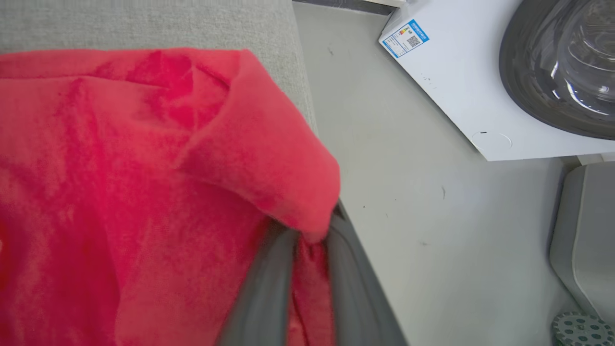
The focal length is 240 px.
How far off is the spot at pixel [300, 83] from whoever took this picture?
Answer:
Estimated at 186 millimeters.
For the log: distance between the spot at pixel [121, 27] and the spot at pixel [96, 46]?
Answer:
Roughly 19 millimeters.
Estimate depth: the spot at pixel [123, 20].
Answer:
Around 128 millimeters.
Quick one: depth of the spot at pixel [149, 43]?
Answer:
The camera is 134 millimeters from the spot at pixel [149, 43].
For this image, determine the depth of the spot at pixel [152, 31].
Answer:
Approximately 135 millimeters.
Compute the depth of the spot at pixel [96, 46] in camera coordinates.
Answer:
The spot at pixel [96, 46] sits about 120 millimeters away.
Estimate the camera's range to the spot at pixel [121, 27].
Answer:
Its depth is about 128 millimeters.
